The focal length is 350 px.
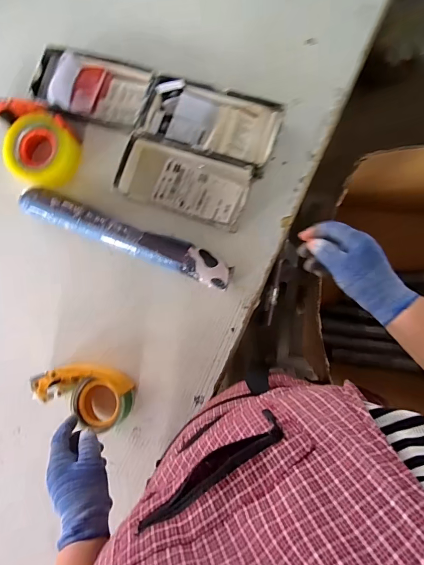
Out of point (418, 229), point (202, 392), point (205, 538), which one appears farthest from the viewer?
point (418, 229)

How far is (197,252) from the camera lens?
55.5cm

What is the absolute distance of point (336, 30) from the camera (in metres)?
0.56

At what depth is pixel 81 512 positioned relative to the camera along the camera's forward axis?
42.3 centimetres

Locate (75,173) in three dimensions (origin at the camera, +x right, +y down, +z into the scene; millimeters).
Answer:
(-243, -195, 621)

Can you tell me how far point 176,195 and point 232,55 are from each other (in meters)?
0.27

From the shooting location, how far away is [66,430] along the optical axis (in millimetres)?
508

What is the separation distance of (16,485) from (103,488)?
0.27 meters

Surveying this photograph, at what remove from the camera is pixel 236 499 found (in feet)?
0.83

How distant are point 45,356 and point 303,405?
1.649 feet

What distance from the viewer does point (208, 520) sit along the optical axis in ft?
0.83

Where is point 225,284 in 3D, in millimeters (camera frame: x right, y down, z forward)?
(20, 2, 545)

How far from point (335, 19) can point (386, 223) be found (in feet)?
3.62

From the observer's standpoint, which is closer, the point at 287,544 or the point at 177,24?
the point at 287,544

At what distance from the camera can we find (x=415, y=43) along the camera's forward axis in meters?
1.16

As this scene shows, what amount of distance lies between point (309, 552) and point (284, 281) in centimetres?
103.2

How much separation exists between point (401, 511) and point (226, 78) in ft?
2.12

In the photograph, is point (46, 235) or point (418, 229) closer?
point (46, 235)

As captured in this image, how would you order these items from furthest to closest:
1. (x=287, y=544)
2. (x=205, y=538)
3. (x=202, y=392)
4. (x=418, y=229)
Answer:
1. (x=418, y=229)
2. (x=202, y=392)
3. (x=205, y=538)
4. (x=287, y=544)

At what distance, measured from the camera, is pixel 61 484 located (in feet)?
1.45

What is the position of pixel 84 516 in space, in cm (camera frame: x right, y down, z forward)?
(-14.7, 27.0, 42.1)

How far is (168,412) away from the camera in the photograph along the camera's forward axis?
0.58 m

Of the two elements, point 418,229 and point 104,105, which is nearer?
point 104,105
